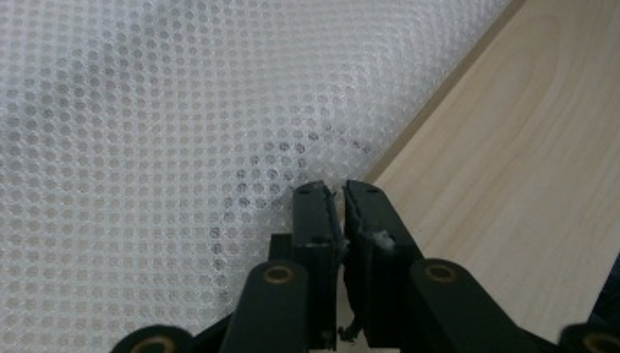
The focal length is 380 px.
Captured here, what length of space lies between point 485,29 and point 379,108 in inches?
2.67

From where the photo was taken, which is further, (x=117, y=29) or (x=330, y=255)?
(x=117, y=29)

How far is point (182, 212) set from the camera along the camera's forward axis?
0.100 metres

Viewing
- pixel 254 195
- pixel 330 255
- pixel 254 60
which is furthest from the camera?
pixel 254 60

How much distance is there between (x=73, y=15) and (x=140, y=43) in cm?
3.6

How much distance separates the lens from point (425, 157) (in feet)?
0.424

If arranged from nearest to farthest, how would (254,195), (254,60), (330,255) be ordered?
(330,255)
(254,195)
(254,60)

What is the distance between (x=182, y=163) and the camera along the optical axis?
0.105 meters

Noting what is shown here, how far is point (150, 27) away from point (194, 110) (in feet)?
0.105

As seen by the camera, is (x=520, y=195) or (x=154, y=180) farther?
(x=520, y=195)

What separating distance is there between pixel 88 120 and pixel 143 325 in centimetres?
5.7

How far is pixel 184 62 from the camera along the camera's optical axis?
0.120 metres

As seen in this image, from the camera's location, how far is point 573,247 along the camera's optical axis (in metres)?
0.125

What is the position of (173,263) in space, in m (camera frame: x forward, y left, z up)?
(0.095, 0.034, -0.022)

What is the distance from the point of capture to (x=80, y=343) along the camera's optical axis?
0.087 meters

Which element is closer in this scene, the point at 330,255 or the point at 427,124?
the point at 330,255

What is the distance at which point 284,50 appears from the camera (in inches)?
5.05

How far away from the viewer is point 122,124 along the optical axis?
10.7 centimetres

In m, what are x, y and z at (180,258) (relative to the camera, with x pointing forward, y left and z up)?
(0.096, 0.033, -0.021)

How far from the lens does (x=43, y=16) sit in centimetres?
13.1

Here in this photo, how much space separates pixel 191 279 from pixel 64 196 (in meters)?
0.040

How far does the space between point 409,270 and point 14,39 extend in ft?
0.431

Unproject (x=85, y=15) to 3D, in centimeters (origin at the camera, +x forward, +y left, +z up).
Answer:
(13.2, 7.8, 5.6)
